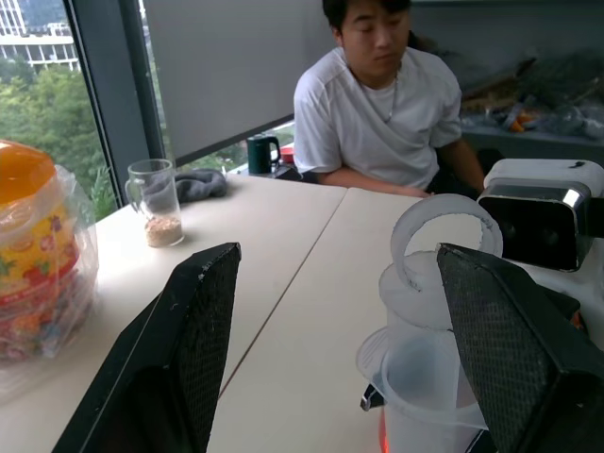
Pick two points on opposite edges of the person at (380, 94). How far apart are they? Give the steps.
Real span: about 45.0 cm
Endpoints: (297, 85), (460, 104)
Span in pixels = sqrt((460 - 297)^2 + (104 - 85)^2) = 164 px
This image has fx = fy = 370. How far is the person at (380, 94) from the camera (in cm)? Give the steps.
Distance = focal length * real span / span in pixels = 370 * 45.0 / 164 = 101.5 cm
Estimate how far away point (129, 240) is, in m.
0.58
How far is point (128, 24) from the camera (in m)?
1.02
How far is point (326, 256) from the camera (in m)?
0.55
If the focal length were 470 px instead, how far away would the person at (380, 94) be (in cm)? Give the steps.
Distance = focal length * real span / span in pixels = 470 * 45.0 / 164 = 129.0 cm
